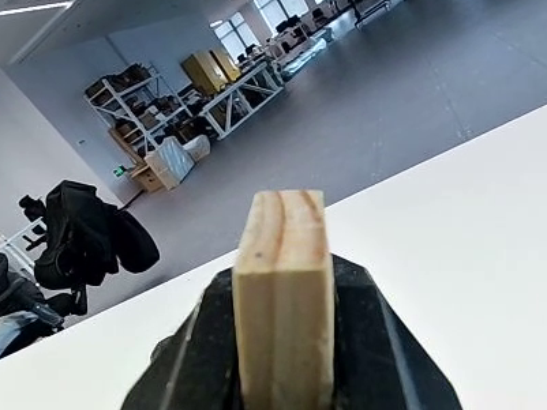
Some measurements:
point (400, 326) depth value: 6 centimeters
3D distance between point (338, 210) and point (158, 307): 24 centimeters
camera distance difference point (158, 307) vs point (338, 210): 7 centimeters
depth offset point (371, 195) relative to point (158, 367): 32 centimeters
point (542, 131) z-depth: 31 centimeters
